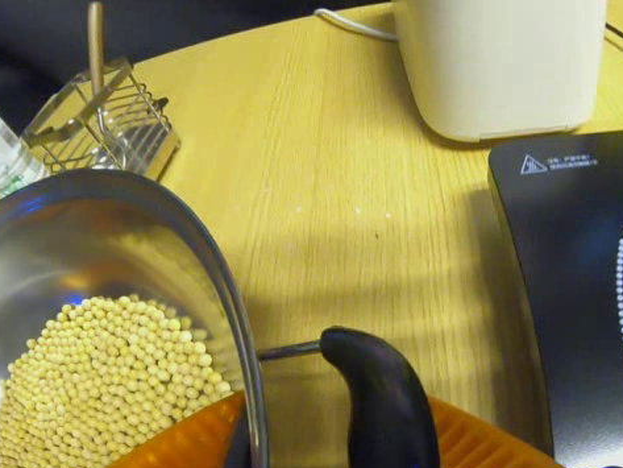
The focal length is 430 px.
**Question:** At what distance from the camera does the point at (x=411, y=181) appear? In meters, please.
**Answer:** 0.272 meters.

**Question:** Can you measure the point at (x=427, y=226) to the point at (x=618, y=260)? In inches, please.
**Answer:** 4.7 inches.

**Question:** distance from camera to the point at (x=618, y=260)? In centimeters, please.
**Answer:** 14.4 centimeters.

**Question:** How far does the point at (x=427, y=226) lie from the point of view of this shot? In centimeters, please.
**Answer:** 24.6 centimeters.

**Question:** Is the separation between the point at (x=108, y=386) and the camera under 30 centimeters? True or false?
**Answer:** True.

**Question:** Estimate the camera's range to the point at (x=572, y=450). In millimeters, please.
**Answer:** 108 millimeters.

